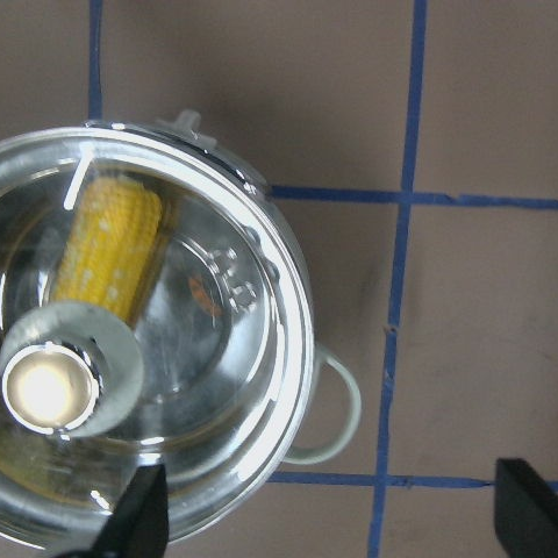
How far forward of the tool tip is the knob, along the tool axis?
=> 0.074 m ahead.
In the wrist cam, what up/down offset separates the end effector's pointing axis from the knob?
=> Around 0.005 m up, I think.
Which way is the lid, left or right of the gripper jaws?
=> Left!
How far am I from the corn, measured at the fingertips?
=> 0.218 m in a straight line.
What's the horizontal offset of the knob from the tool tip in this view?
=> 0.117 m left.
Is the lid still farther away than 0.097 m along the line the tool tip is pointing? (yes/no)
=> Yes
